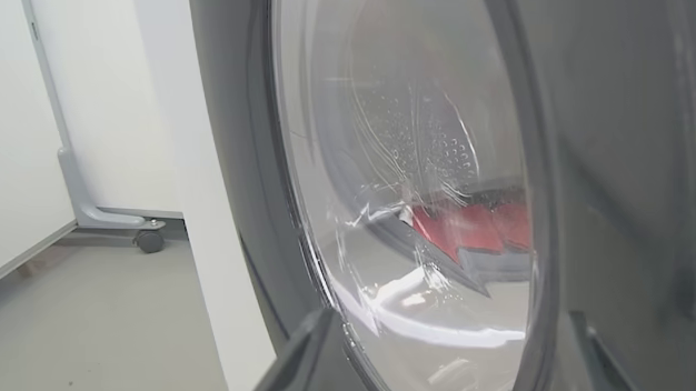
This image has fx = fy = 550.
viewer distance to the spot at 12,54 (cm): 108.2
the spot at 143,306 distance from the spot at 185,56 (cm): 71.7
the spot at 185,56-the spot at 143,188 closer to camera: spot at 185,56
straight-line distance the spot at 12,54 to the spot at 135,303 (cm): 48.4
